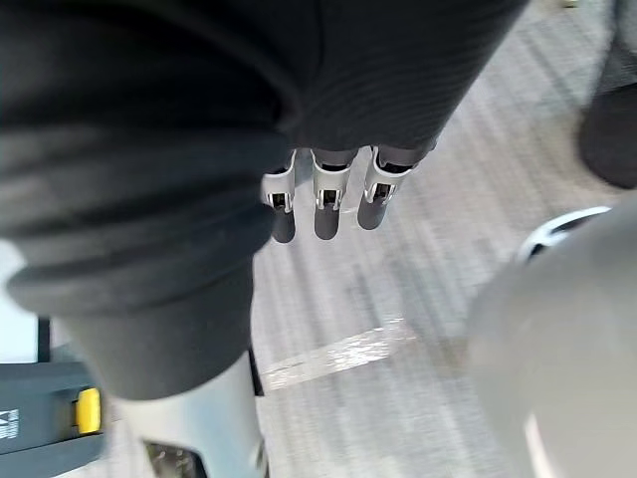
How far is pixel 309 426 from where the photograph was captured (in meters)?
0.618

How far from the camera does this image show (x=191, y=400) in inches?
2.47

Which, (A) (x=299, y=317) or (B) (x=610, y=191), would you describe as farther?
(A) (x=299, y=317)

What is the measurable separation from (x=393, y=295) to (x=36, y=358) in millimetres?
963

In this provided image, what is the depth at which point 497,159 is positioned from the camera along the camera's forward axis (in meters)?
0.527

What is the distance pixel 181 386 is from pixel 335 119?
0.066 metres

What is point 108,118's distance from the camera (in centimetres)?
4.1

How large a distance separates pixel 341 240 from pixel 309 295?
140 millimetres

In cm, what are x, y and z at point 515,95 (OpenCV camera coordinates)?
(36.6, -28.1, 53.2)

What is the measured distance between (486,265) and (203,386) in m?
0.547

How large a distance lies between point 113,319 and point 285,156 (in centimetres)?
4.4

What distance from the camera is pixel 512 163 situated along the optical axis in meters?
0.515

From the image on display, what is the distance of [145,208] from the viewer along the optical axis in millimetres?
47

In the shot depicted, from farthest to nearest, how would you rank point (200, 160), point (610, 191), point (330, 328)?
point (330, 328) → point (610, 191) → point (200, 160)

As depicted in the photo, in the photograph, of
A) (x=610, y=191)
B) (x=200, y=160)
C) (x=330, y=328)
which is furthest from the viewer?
(x=330, y=328)

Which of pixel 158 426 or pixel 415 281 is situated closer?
pixel 158 426

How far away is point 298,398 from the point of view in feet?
2.095

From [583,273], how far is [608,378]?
5.8cm

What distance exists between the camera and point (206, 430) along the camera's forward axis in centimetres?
6.6

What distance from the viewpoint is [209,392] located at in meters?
0.064

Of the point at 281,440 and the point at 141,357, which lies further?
the point at 281,440

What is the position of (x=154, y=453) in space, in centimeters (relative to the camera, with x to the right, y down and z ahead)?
(-3.3, 4.3, 6.5)

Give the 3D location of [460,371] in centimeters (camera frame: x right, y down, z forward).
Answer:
(25.1, 19.8, 50.1)
